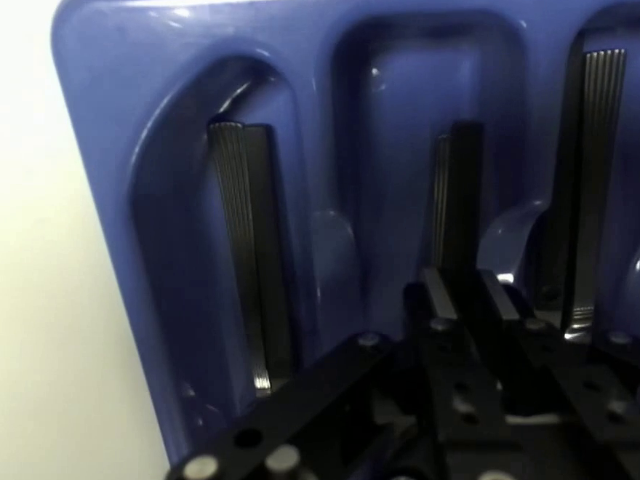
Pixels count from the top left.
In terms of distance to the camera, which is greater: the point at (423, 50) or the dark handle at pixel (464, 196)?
point at (423, 50)
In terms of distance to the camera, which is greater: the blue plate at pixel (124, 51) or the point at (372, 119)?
point at (372, 119)
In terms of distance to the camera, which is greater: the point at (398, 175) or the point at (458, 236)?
point at (398, 175)
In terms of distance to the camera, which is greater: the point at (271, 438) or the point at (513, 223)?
point at (513, 223)
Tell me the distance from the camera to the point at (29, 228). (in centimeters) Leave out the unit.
22.4
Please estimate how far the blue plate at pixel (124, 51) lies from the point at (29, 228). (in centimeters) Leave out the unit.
11.0
